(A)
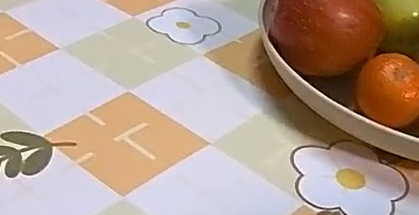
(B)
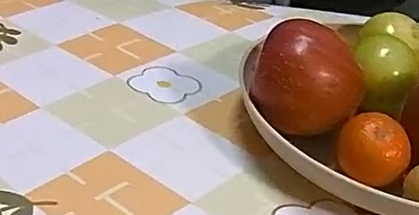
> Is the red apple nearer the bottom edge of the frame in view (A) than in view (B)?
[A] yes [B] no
[B] no
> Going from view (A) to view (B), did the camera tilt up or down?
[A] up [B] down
[A] up
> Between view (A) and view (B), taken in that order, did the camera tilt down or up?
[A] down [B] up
[B] up
